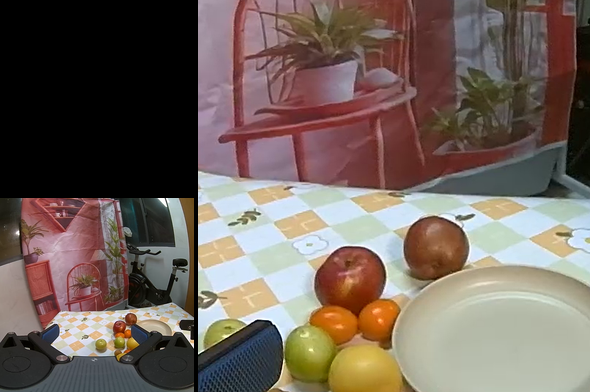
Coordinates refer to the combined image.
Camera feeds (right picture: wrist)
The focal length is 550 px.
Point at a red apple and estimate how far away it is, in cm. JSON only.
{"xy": [349, 275], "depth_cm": 47.9}
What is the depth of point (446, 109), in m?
1.309
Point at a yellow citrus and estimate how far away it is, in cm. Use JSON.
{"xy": [366, 379], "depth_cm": 37.5}
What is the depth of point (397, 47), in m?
1.168
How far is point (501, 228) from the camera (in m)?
0.647
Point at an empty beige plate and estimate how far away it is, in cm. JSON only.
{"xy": [512, 342], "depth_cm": 46.6}
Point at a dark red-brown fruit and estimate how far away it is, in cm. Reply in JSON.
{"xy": [436, 247], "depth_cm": 52.9}
